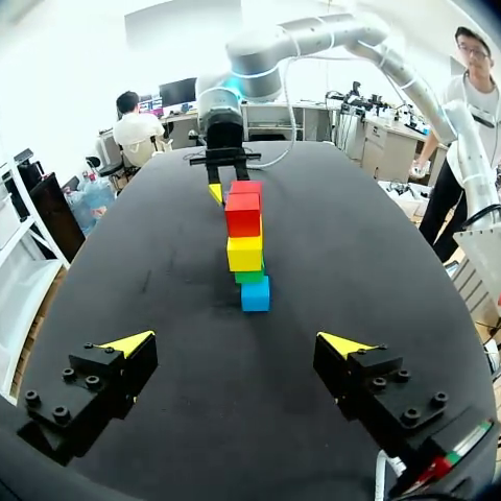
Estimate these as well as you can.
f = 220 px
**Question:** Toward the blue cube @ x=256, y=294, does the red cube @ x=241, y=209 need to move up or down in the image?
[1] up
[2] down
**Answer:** [2]

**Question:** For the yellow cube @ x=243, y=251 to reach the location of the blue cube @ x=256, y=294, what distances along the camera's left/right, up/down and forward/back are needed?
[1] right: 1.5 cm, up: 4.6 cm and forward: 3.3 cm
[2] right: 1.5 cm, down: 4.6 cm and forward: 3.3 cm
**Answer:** [2]

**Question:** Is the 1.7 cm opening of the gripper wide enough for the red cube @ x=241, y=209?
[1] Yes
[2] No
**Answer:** [2]

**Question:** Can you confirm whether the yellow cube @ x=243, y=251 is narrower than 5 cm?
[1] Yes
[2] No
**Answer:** [1]

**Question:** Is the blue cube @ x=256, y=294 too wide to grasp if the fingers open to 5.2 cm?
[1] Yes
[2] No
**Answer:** [2]

